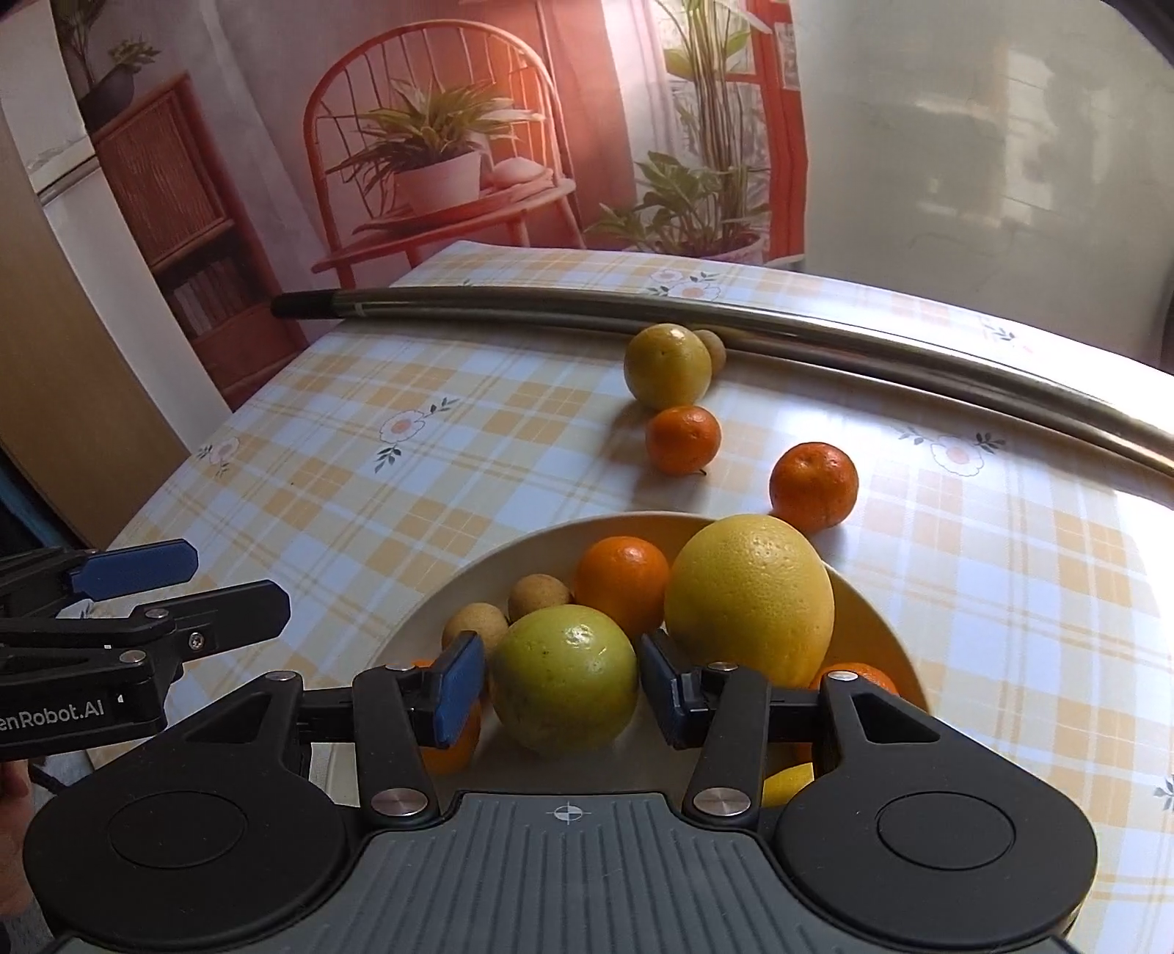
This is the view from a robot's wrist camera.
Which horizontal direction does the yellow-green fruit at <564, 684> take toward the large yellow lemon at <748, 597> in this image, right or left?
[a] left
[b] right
[b]
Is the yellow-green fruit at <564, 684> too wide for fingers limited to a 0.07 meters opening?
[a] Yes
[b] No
[b]
